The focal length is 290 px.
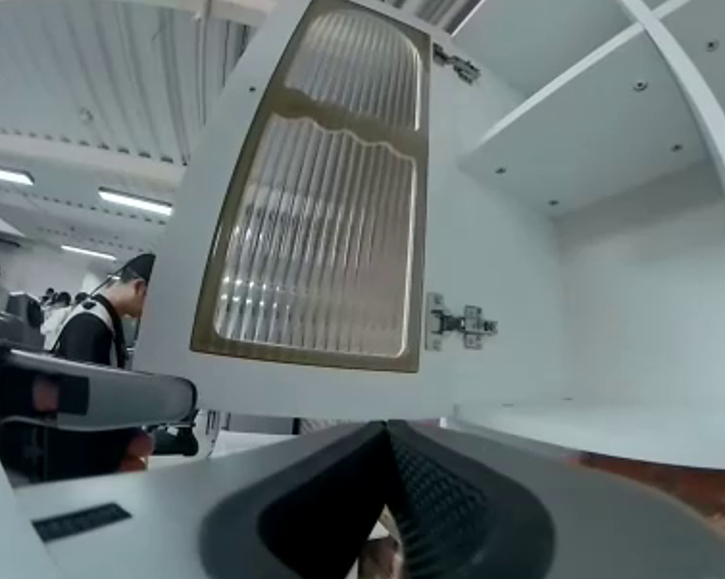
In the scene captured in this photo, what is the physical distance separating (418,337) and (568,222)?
0.34 meters

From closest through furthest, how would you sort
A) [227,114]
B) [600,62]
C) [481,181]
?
1. [600,62]
2. [227,114]
3. [481,181]

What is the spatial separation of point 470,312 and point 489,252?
0.298 ft

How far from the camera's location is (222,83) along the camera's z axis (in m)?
1.56

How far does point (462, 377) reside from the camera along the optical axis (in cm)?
30.2

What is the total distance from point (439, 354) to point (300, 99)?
12.99 inches

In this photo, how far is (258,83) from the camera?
0.935 ft

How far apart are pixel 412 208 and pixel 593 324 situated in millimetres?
316

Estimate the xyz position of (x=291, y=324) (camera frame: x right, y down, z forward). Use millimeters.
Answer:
(-64, 31, 258)

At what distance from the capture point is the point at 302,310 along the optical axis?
0.26 m

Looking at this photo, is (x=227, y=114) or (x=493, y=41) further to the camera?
(x=493, y=41)

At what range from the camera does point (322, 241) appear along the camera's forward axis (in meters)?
0.28

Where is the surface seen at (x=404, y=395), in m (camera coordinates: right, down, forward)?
(0.041, 0.105, 0.276)

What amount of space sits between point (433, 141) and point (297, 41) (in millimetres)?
230

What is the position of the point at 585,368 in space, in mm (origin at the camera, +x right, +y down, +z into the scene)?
(325, 120, 349)

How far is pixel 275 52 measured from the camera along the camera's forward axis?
0.979ft

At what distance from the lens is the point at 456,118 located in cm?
38.1

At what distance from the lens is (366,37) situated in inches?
13.89

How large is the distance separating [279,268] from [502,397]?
291mm

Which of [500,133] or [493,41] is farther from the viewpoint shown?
[493,41]

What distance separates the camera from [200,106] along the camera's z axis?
177.9 cm

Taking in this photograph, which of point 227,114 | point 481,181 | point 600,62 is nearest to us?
point 600,62

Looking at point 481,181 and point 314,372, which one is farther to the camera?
point 481,181
